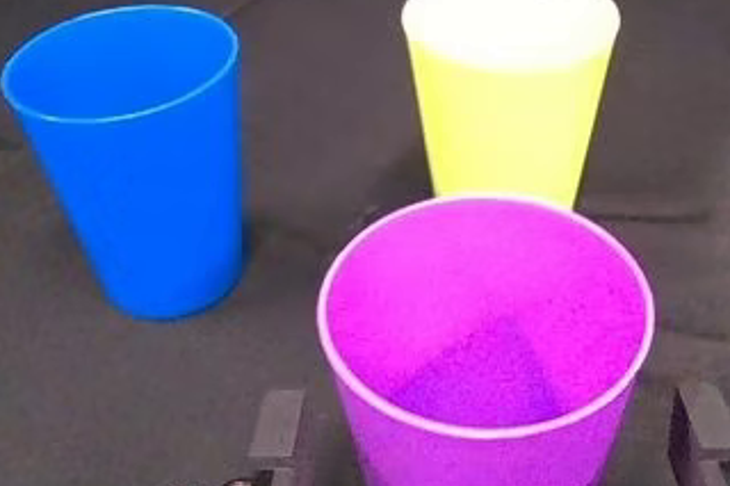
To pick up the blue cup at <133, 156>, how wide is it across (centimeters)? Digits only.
5.4
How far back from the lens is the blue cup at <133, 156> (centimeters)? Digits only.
23.3
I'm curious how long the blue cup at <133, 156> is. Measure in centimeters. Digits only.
9.4
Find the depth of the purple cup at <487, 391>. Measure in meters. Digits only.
0.221
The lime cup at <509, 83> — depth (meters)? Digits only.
0.243
